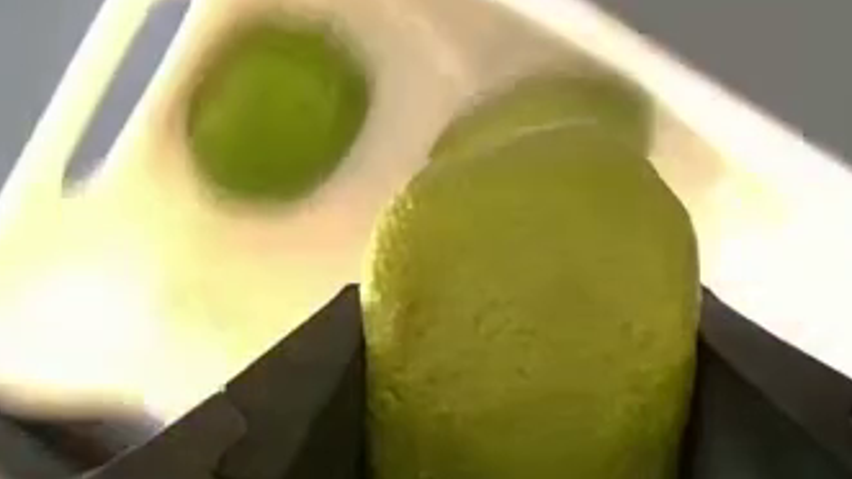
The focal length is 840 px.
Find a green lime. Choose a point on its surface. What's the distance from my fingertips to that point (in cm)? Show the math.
Where the fingertips would meet: at (516, 322), depth: about 11.0 cm
Green lime: at (531, 292), depth: about 8.2 cm
Ahead = object depth - fingertip depth = 8.2 - 11.0 = -2.8 cm
Right of the fingertips: about -0.1 cm
Down from the fingertips: about -0.8 cm
Distance = sqrt(ahead^2 + right^2 + down^2) = sqrt((-2.8)^2 + (-0.1)^2 + (-0.8)^2) = 2.9 cm
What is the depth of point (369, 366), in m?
0.086
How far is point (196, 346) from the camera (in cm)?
26.1
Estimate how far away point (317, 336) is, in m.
0.088
